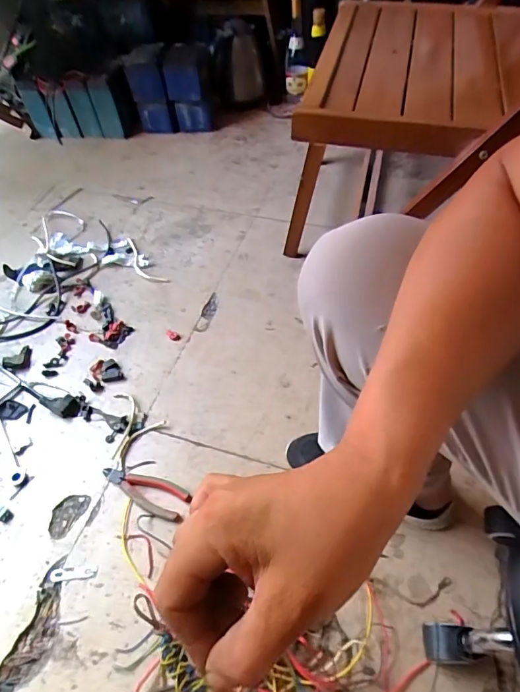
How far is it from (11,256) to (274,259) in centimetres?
62.2

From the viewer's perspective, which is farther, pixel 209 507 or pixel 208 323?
pixel 208 323

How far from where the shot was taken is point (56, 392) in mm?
835

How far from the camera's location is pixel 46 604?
62.8 cm

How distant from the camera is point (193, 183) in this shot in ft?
3.936

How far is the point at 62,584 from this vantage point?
25.23 inches

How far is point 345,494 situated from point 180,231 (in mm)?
976

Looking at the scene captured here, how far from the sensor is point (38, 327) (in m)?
0.938

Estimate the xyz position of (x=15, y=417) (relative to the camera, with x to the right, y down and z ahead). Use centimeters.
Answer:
(-43.6, 12.8, 81.2)

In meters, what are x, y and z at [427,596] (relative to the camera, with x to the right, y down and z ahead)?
(0.219, 0.328, 0.595)

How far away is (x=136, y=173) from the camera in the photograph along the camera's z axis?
1.277 meters

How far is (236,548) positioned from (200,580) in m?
0.024

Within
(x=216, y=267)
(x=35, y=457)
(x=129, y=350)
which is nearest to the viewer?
(x=35, y=457)

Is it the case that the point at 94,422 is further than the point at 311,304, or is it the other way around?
the point at 94,422

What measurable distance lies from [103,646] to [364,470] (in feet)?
1.845

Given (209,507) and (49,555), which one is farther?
(49,555)

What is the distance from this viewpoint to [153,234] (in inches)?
42.92

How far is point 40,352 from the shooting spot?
2.929ft

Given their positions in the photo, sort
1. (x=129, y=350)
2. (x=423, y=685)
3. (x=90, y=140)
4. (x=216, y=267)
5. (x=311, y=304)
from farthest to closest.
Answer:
(x=90, y=140) → (x=216, y=267) → (x=129, y=350) → (x=423, y=685) → (x=311, y=304)

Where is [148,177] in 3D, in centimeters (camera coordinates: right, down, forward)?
(-30.6, -46.3, 125.0)

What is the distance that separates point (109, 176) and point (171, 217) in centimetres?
30.3

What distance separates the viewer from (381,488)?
20.4 cm

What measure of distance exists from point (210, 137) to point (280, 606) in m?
1.369
